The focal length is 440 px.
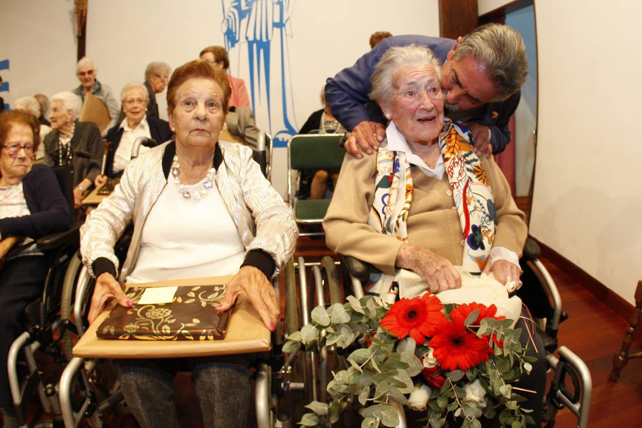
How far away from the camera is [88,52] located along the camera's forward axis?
504cm

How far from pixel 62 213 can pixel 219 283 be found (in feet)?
3.25

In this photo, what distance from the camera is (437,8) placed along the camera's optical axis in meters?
5.07

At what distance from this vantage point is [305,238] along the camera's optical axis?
4363 mm

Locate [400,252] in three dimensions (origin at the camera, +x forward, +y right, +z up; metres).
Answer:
(1.51, 0.27, -0.13)

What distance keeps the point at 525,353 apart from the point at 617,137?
1.96 metres

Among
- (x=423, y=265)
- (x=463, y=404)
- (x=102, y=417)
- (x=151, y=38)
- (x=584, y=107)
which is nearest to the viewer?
(x=463, y=404)

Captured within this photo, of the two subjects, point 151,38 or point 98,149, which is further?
point 151,38

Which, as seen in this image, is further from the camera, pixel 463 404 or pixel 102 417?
pixel 102 417

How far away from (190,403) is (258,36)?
4.12 meters

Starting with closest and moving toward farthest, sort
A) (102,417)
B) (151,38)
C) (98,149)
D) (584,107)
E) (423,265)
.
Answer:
1. (423,265)
2. (102,417)
3. (584,107)
4. (98,149)
5. (151,38)

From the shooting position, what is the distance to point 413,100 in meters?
1.61

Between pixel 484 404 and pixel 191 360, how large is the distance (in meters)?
0.87

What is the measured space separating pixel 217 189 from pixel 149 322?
0.61 meters

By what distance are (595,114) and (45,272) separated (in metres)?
3.18

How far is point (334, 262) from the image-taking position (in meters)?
1.74

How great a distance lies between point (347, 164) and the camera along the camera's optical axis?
1716 mm

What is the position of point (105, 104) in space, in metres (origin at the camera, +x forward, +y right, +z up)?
(4.85, -2.35, 1.19)

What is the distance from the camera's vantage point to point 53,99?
3609 mm

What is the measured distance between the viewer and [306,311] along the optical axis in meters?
1.59

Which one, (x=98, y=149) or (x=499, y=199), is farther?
(x=98, y=149)

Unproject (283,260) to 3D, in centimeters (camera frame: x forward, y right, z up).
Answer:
(149, -13, -16)

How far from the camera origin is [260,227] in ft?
5.16
